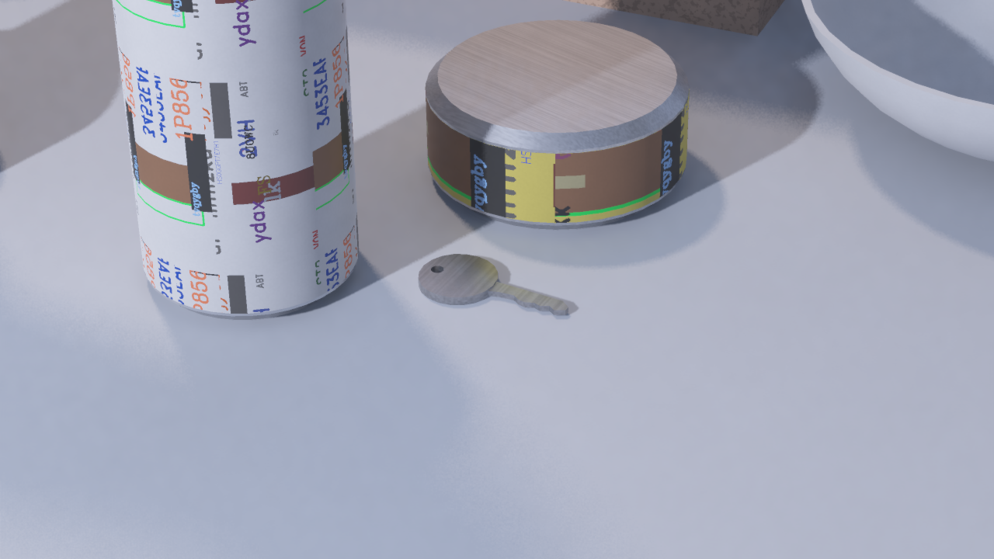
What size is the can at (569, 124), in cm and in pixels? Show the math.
True span ≈ 8.3 cm
Endpoints: (426, 124), (687, 124)
Apparent span = 687 − 426 = 261 px
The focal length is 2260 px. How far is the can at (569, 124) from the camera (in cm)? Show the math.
Distance = focal length × true span ÷ apparent span = 2260 × 8.3 ÷ 261 = 71.9 cm
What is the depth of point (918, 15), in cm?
80.5
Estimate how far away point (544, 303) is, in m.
0.673
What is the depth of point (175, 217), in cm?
65.3
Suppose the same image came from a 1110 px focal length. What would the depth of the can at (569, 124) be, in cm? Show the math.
Distance = focal length × true span ÷ apparent span = 1110 × 8.3 ÷ 261 = 35.3 cm
